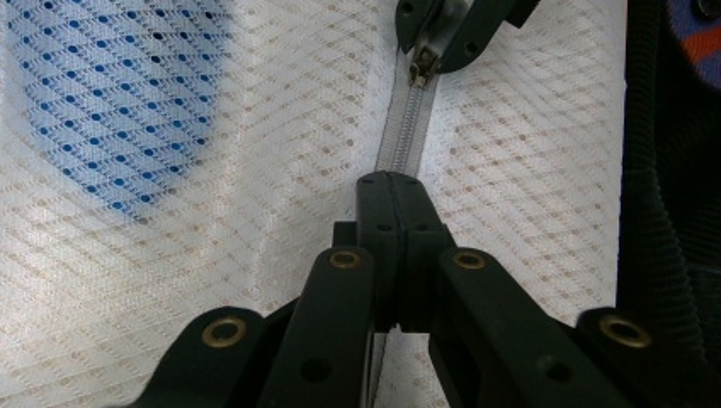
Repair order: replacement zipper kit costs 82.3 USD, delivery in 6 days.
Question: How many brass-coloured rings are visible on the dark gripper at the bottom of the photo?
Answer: Four brass-coloured rings

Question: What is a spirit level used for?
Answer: It is used to check whether a surface is perfectly horizontal or vertical.

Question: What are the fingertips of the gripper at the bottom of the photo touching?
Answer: They are closed on the grey zipper that runs along the white mesh fabric.

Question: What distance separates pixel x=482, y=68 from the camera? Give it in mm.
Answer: approx. 125mm

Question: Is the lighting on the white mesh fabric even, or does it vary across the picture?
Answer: It varies, with some areas of the fabric brighter and others in soft shadow.

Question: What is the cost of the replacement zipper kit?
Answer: The replacement zipper kit costs 82.3 USD.

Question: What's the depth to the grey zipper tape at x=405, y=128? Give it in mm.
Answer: approx. 119mm

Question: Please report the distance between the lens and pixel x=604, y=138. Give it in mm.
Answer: approx. 123mm

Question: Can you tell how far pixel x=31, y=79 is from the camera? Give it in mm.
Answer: approx. 104mm

